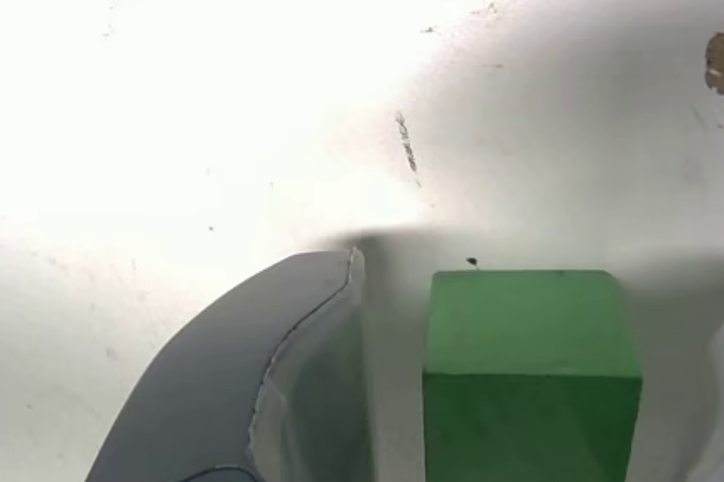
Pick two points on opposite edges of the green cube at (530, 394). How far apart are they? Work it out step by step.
Physical size: about 3.9 cm
Edge pixels: (422, 392), (639, 397)
Size in the image = sqrt((639 - 422)^2 + (397 - 392)^2) = 217 px
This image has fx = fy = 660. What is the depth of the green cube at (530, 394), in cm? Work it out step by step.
Distance from the camera = focal length * physical size / size in the image = 660 * 3.9 / 217 = 11.9 cm
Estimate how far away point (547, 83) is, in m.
0.128
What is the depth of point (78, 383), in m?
0.191
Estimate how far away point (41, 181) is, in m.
0.157
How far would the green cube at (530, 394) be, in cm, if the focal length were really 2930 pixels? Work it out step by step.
Distance from the camera = focal length * physical size / size in the image = 2930 * 3.9 / 217 = 52.7 cm
